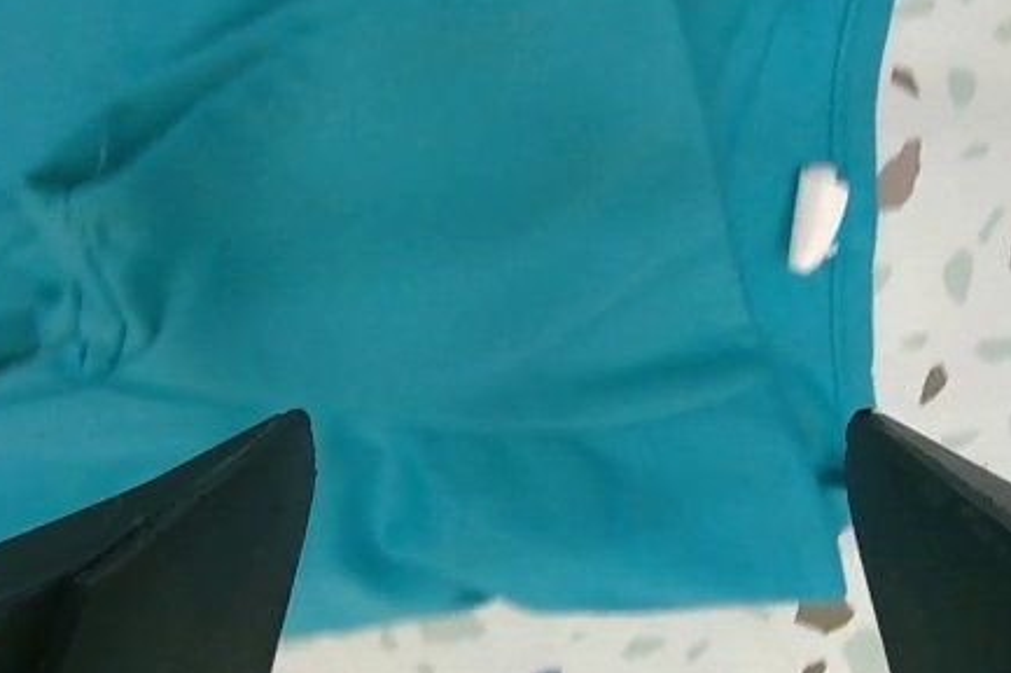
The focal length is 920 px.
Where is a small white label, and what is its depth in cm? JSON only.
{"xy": [818, 218], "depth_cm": 25.4}
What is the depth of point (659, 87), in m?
0.237
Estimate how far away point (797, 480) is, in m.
0.284
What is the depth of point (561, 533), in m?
0.273
